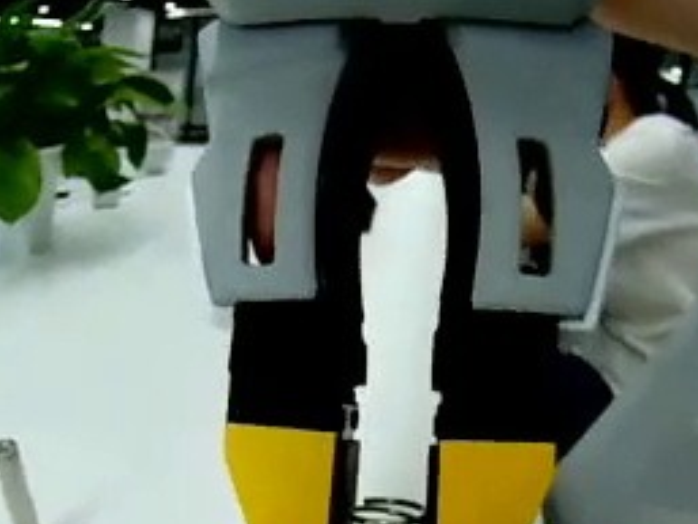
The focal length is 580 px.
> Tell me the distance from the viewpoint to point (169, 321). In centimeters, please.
47.0 centimeters
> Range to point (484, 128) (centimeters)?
10.7 centimeters
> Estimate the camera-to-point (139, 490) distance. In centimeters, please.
26.1 centimeters
